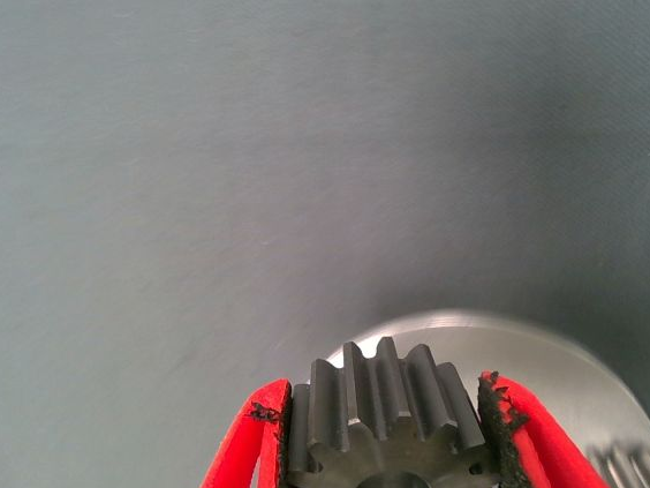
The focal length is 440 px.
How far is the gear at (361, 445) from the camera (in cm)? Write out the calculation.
Real size ~ 3.6 cm
Edge pixels: (289, 445), (488, 445)
Apparent size = 488 - 289 = 199 px
Depth = focal length * real size / apparent size = 440 * 3.6 / 199 = 8.0 cm
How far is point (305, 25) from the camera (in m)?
0.129
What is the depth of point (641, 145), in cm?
12.6
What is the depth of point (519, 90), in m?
0.125
